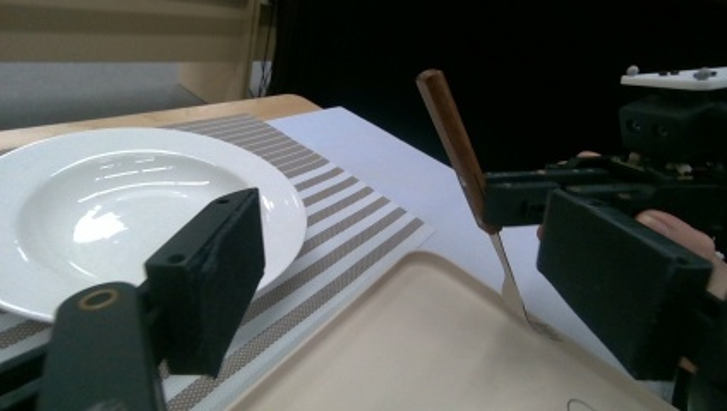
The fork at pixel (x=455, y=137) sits 19.1 cm from the camera.
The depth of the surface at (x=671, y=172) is 20.5 cm.
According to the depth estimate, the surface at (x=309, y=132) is 51.1 cm from the camera.
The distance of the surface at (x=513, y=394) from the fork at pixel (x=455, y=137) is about 18.6 cm.
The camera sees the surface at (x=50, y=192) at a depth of 25.8 cm.
